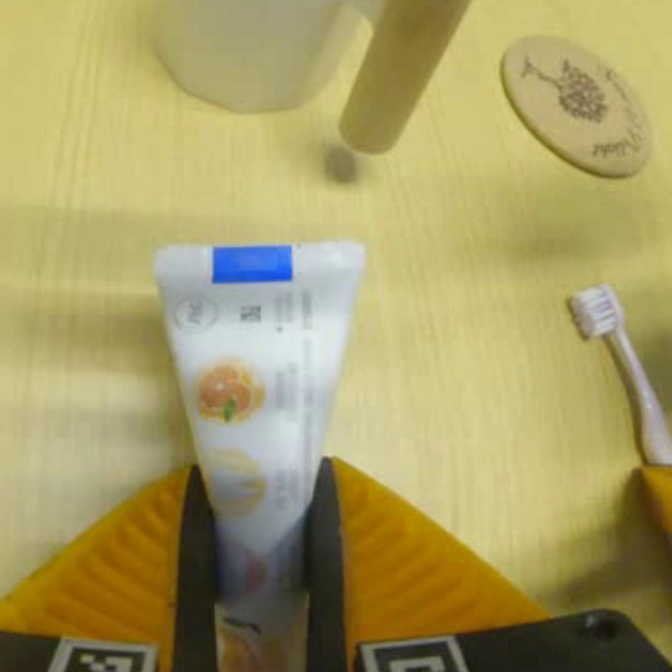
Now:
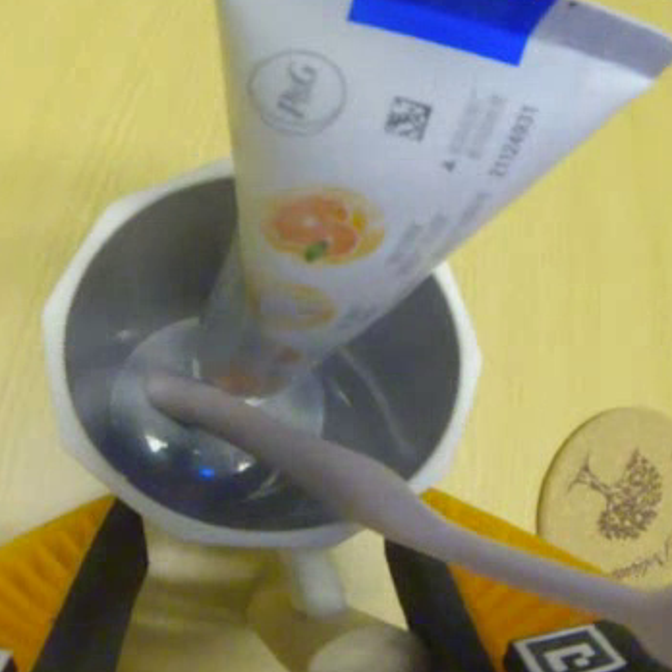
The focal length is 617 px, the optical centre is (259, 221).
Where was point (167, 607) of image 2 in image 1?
hidden
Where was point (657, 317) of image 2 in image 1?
[552, 6]
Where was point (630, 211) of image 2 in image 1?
out of view
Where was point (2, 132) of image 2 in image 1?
out of view
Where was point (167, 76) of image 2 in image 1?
out of view
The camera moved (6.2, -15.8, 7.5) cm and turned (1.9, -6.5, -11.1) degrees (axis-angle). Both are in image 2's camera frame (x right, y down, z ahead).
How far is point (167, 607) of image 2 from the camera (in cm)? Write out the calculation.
In image 1: hidden, so can't triangulate
Estimated depth ≈ 16.3 cm
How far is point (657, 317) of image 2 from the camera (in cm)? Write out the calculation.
In image 1: (552, 6)
Lens distortion: too large to triangulate
Estimated depth ≈ 25.3 cm
